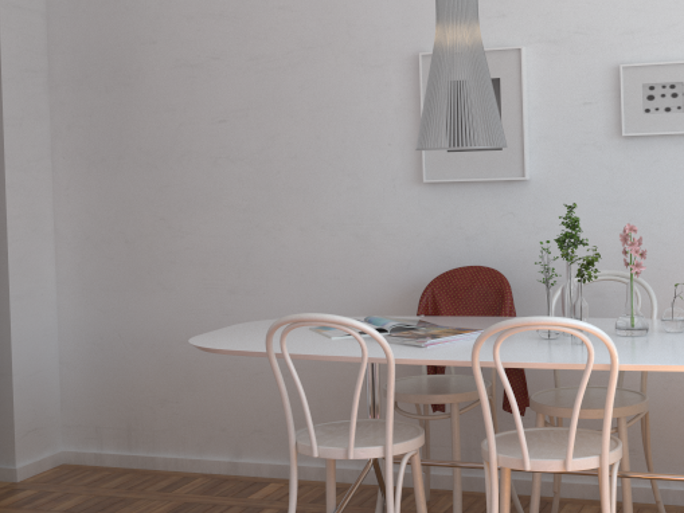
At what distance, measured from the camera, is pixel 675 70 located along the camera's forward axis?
4382 mm

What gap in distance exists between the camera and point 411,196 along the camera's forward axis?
4.88 m

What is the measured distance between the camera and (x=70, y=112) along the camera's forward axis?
18.0 ft

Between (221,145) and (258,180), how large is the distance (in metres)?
0.24

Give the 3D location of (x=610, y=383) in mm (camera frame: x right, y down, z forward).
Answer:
(722, 341, 3203)

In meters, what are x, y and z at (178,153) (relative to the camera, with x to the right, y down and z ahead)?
(-0.72, -0.46, 5.28)

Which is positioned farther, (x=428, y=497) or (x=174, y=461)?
(x=174, y=461)

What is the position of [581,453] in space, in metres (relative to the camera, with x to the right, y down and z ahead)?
(0.66, 0.54, 3.32)

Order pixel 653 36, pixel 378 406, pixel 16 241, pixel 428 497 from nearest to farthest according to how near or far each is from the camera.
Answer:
pixel 378 406 → pixel 653 36 → pixel 428 497 → pixel 16 241

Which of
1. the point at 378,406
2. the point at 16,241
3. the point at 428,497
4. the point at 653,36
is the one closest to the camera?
the point at 378,406

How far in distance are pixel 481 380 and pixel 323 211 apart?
1.89 m

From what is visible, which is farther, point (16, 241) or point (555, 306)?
point (16, 241)

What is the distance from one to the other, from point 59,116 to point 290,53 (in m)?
1.20

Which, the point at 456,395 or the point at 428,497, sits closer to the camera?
the point at 456,395

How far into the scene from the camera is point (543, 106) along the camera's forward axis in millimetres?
4634

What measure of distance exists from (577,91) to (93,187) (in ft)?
7.39

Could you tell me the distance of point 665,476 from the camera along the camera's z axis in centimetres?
362

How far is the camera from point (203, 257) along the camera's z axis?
527 centimetres

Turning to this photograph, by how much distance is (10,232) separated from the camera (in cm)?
528

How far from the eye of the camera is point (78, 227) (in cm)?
551

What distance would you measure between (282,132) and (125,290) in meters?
1.06

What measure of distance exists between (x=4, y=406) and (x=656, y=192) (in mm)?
2942

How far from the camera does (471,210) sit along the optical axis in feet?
15.7
